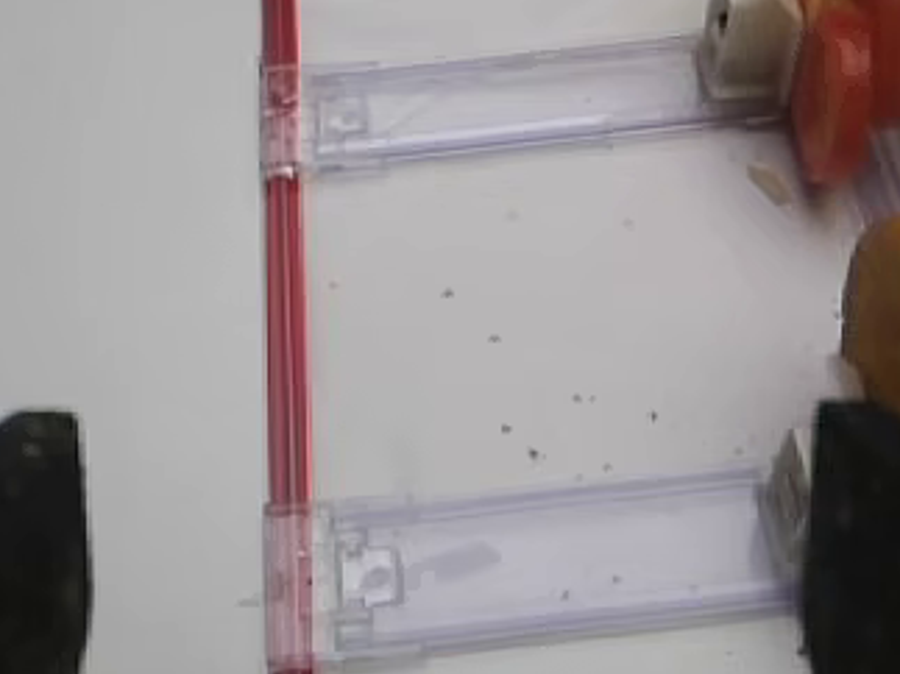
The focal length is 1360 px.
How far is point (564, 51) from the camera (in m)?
0.42
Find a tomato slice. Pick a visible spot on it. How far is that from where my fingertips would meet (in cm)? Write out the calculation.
Where the fingertips would meet: at (449, 500), depth ≈ 12.1 cm
Tomato slice: at (834, 84), depth ≈ 34.0 cm
Ahead = object depth - fingertip depth = 34.0 - 12.1 = 21.9 cm
Right of the fingertips ≈ 9.8 cm
Down from the fingertips ≈ -5.3 cm
Straight-line distance = √(ahead² + right² + down²) = √(21.9² + 9.8² + (-5.3)²) = 24.6 cm
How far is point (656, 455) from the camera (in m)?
0.34
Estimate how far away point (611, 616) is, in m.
0.32
